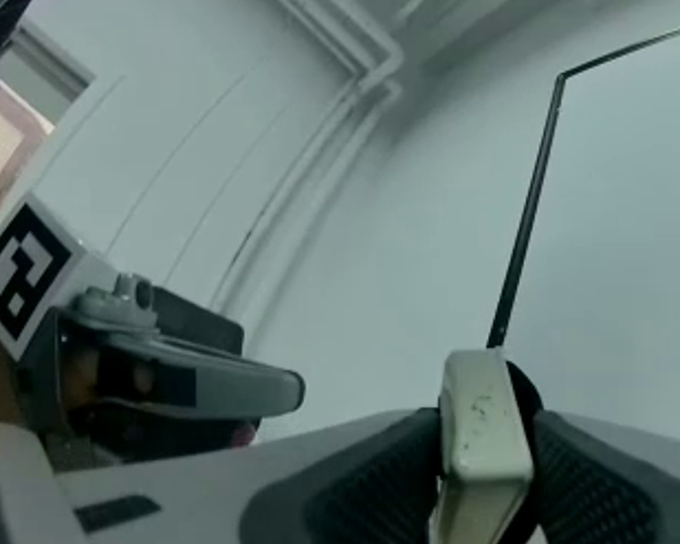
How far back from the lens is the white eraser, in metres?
Roughly 0.08 meters.

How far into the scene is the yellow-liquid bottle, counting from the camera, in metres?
Can't see any yellow-liquid bottle.

